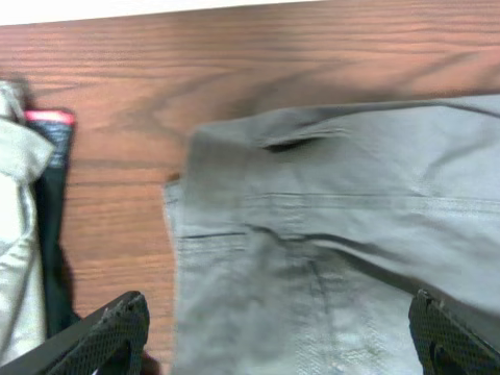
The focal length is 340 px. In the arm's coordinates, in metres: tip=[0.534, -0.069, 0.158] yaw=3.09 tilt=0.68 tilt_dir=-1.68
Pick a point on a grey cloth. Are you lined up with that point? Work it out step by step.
Grey cloth: at (348, 204)
Spot straight below the gripper: (269, 282)
Error right in the picture ≈ 0.063 m
Error up in the picture ≈ 0.058 m
Picture right, in the arm's axes = (cos(yaw), sin(yaw)) = (cos(3.09), sin(3.09)) = (-0.999, 0.052)
Picture up, in the arm's axes = (-sin(yaw), cos(yaw)) = (-0.052, -0.999)
Move = error right · picture right + error up · picture up = 0.063 · (-0.999, 0.052) + 0.058 · (-0.052, -0.999) = (-0.066, -0.055) m
New position = tip + move = (0.534, -0.069) + (-0.066, -0.055) = (0.468, -0.124) m
Distance to move = √((-0.066)² + (-0.055)²) = 0.086 m
Lined up (within 0.02 m)? 0.086 ≥ 0.02, so no
